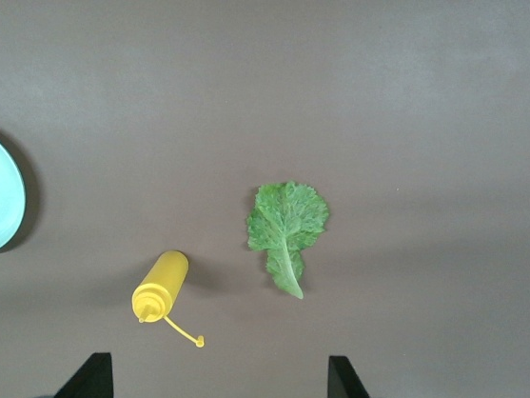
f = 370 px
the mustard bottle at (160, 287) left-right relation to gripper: left
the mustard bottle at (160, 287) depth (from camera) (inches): 17.0
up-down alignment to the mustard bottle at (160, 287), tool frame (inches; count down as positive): 1.5
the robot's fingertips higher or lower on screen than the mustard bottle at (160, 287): lower
